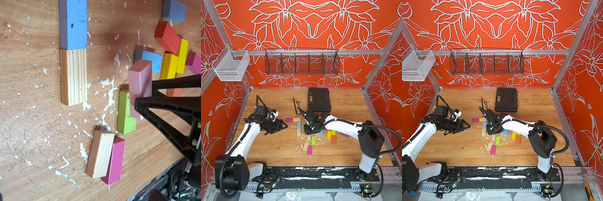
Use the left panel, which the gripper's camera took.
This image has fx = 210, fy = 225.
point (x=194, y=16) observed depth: 45.4 cm
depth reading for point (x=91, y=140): 29.1 cm
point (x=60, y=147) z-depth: 25.2 cm
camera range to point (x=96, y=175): 29.3 cm
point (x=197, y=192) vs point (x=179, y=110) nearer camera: Point (x=179, y=110)
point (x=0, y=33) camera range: 17.2 cm
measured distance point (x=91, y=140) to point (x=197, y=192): 46.6 cm
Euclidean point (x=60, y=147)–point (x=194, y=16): 38.5 cm
